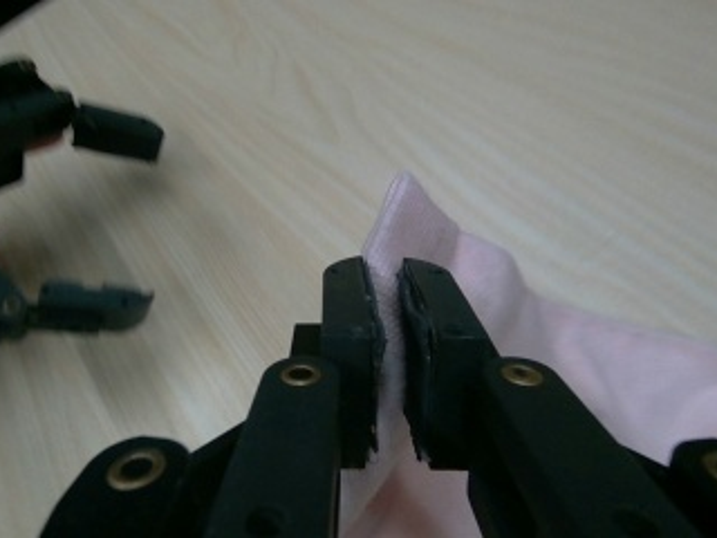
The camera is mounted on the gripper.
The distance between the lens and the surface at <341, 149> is 0.243 meters.
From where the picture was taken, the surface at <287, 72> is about 0.277 meters away.
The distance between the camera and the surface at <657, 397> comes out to 0.168 meters.
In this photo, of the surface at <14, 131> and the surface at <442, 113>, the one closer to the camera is the surface at <14, 131>.
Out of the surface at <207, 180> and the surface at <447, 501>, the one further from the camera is the surface at <207, 180>.
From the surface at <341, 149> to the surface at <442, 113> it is 0.053 meters.
